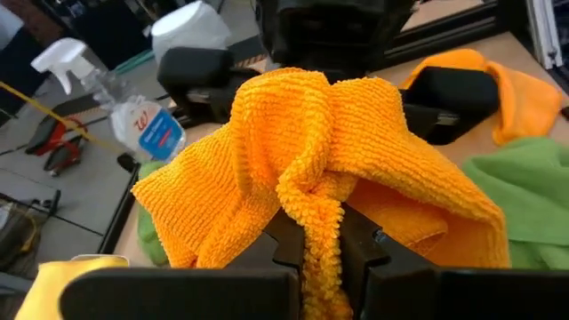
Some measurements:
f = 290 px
the orange towel at column 321, row 233 distance from lens: 76mm
distance from camera to pixel column 429, row 168: 87mm
farther object (pixel column 170, row 188 | pixel column 196, row 77): pixel column 196, row 77
distance pixel column 231, row 63 to the orange towel at column 321, row 233: 124mm
3D distance between pixel column 170, row 188 and pixel column 356, row 198: 71mm
depth of pixel column 356, row 198: 103mm
